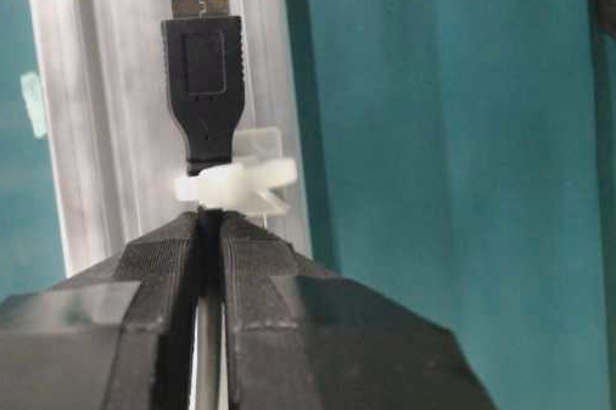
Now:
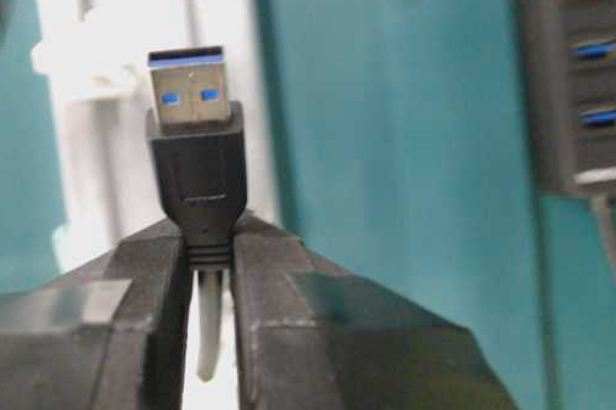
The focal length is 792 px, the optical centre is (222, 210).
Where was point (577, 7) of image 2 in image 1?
out of view
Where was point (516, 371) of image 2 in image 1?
[573, 257]
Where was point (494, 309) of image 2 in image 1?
[547, 183]
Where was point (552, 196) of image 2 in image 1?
[614, 47]
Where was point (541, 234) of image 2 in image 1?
[601, 92]
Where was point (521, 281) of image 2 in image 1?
[578, 149]
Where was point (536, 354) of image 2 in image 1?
[596, 237]
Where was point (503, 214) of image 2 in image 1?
[556, 69]
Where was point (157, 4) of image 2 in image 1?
out of view
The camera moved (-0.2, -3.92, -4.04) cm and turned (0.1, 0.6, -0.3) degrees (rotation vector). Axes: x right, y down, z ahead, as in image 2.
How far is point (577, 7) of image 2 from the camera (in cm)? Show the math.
In image 1: out of view, so can't triangulate
Depth ≈ 24.0 cm
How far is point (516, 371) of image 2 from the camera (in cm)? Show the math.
In image 1: (573, 257)
Lens distortion: small
Without the rotation = (573, 257) rotated by (-0.1, -0.6, 0.3) degrees = (563, 260)
Shift in y = 260 - 371 = -111 px
Pixels from centre = 260 - 210 = 50 px
Depth = (focal length * move down - pixels from centre * move ahead) / shift = (792 * (-3.92) - 50 * (-4.04)) / (-111) = (-3104.64 - (-202)) / (-111) = -2902.64 / (-111) = 26.1 cm
